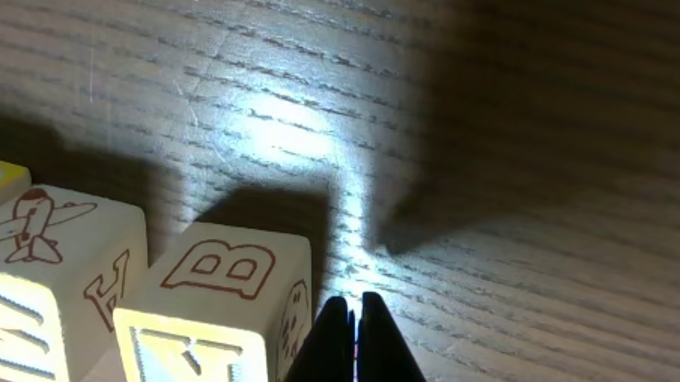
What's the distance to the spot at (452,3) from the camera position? about 8.1 centimetres
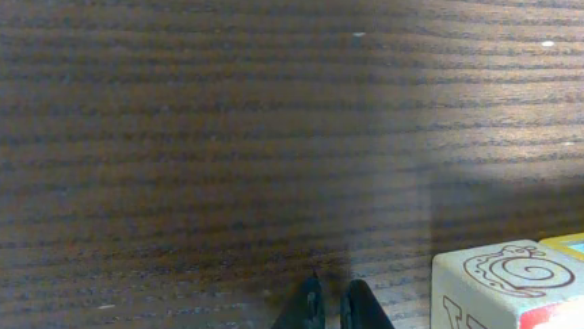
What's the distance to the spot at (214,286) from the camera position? about 9.2 centimetres
